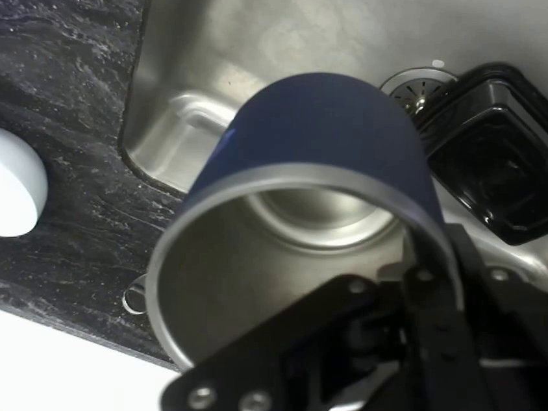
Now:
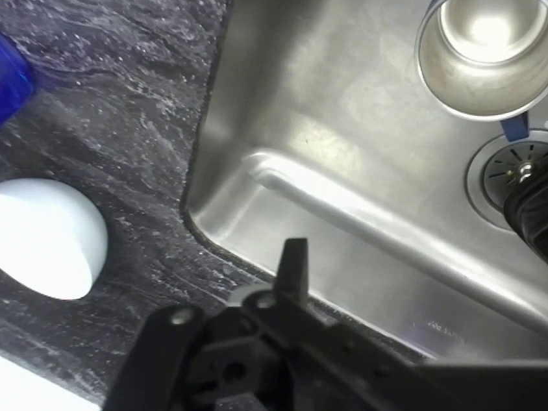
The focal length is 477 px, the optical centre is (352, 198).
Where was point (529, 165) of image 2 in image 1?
[423, 99]
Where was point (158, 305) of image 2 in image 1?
[99, 239]
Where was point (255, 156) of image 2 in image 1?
[182, 98]
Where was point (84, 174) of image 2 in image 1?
[20, 117]
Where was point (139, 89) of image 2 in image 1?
[74, 35]
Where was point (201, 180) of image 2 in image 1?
[134, 121]
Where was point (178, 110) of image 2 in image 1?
[113, 54]
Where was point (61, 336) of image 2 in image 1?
[9, 271]
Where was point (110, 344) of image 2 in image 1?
[57, 275]
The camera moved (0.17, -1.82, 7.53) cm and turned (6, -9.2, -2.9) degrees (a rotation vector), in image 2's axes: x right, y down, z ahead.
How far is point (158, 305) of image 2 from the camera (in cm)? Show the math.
Match in image 1: (99, 239)
Lens distortion: small
Without the rotation = (99, 239) rotated by (-6, 9.2, 2.9) degrees = (185, 275)
Parallax in y = 275 - 305 = -30 px
Pixels from centre = 275 - 198 = 77 px
Depth = (focal length * move down - pixels from centre * move ahead) / parallax = (477 * (-1.82) - 77 * 7.53) / (-30) = (-868.14 - 579.81) / (-30) = -1447.95 / (-30) = 48.3 cm
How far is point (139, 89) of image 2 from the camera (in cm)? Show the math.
Match in image 1: (74, 35)
Lens distortion: small
Without the rotation = (74, 35) rotated by (-6, 9.2, 2.9) degrees = (181, 88)
Parallax in x = 181 - 139 = 42 px
Pixels from centre = 181 - 352 = -171 px
Depth = (focal length * move right - pixels from centre * move ahead) / parallax = (477 * 0.17 - (-171) * 7.53) / 42 = (81.09 - (-1287.63)) / 42 = 1368.72 / 42 = 32.6 cm
